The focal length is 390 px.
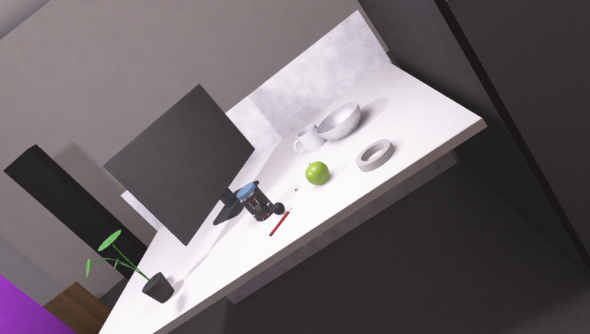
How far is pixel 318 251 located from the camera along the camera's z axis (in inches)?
87.65

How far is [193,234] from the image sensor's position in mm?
1411

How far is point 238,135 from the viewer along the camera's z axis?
1787 mm

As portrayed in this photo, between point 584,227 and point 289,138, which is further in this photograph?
point 289,138

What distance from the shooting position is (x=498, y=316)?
124.6 cm

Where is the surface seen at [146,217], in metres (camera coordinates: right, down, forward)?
(-0.802, 0.272, 2.132)

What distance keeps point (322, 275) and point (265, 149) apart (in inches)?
27.79

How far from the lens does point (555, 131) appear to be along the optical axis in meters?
1.743

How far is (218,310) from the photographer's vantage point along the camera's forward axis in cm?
243.8

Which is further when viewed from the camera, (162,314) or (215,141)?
(215,141)

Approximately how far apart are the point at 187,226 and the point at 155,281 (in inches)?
8.35

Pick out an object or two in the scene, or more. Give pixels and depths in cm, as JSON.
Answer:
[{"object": "monitor", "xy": [185, 165], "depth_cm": 149.8}, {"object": "jar", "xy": [255, 202], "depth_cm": 127.2}, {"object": "bowl", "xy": [337, 119], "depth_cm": 151.7}]

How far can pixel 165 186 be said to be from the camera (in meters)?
1.399

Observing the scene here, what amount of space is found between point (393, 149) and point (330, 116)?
1.552 feet

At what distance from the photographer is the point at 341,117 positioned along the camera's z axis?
4.960 feet

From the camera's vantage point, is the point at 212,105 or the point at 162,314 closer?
the point at 162,314

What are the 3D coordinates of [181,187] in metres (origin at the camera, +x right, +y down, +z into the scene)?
(-0.415, 0.075, 1.448)

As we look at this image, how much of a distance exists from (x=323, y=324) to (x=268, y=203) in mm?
750
